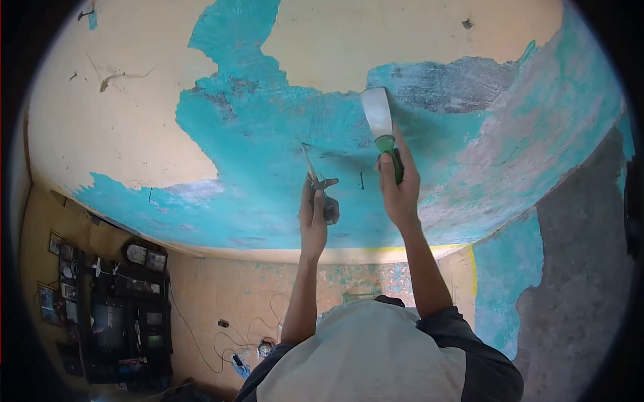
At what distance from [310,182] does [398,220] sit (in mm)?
180

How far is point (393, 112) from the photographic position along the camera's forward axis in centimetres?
30.6

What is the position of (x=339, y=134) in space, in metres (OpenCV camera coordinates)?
(0.026, -0.137, 0.372)

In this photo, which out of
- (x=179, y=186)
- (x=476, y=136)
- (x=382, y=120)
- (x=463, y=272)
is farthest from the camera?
(x=463, y=272)

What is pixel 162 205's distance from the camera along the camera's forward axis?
69.2 centimetres

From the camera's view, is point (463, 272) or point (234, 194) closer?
point (234, 194)

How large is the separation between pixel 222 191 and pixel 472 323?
5.991 ft

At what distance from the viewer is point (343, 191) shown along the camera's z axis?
1.906 feet

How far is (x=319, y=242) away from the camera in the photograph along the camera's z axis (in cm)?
37.9

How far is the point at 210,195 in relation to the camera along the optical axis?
62.2 centimetres

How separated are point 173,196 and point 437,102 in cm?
84.5

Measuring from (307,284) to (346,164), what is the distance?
27.7 centimetres

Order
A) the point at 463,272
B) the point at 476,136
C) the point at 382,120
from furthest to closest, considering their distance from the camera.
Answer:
the point at 463,272
the point at 476,136
the point at 382,120

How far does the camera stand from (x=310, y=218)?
38.1 cm

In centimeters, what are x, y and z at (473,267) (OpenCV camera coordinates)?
(112.3, 45.7, 122.7)

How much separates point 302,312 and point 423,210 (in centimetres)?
56.8

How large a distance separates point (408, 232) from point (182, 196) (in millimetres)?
734

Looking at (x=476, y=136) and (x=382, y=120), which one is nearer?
(x=382, y=120)

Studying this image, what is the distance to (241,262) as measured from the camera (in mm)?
2167

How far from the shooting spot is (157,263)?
80.95 inches

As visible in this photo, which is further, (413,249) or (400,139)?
(413,249)

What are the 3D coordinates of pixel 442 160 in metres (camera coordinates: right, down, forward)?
(0.275, -0.111, 0.423)

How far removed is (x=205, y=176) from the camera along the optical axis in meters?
0.514
